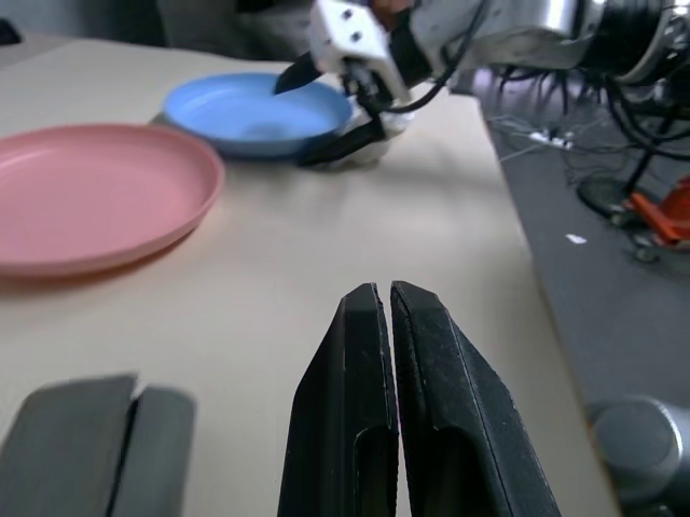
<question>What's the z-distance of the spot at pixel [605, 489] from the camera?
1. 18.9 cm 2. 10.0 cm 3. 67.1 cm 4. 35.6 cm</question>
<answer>1</answer>
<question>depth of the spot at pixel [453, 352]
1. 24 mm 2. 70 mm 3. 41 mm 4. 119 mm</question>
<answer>2</answer>
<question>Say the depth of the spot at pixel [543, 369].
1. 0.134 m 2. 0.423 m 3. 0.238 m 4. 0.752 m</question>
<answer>3</answer>
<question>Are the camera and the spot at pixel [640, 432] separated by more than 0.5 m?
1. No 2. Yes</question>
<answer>1</answer>
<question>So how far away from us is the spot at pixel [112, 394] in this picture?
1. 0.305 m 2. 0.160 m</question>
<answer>2</answer>
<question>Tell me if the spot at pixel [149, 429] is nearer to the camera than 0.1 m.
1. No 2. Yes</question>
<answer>1</answer>
